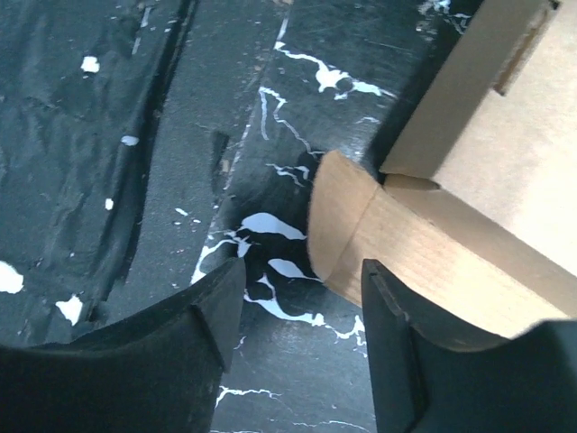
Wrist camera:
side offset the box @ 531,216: right 70 millimeters
